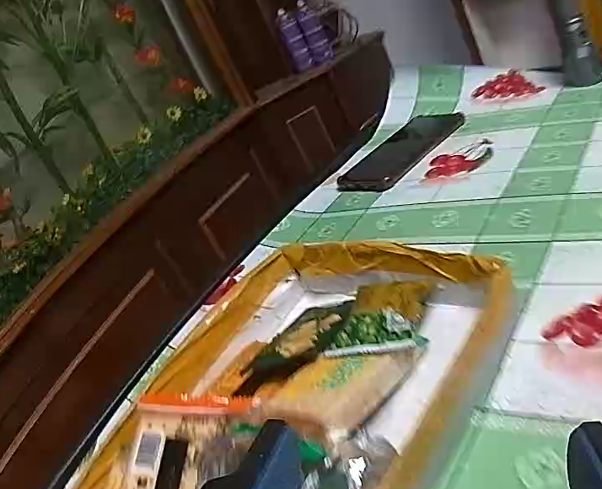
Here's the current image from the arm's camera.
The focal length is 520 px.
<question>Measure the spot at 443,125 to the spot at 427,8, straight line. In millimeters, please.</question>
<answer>1270 mm</answer>
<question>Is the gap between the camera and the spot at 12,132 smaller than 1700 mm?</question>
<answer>yes</answer>
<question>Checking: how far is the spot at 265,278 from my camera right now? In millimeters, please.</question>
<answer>381 mm</answer>
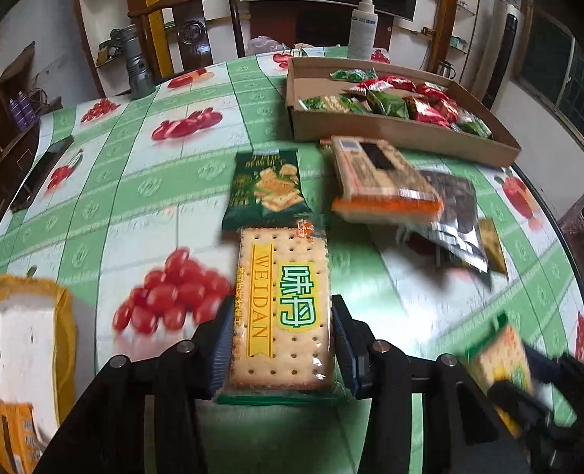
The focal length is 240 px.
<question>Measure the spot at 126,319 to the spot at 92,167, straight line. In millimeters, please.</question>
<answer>214 mm</answer>
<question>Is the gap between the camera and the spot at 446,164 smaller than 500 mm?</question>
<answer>yes</answer>
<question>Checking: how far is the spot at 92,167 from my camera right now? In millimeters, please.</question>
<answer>203 mm</answer>
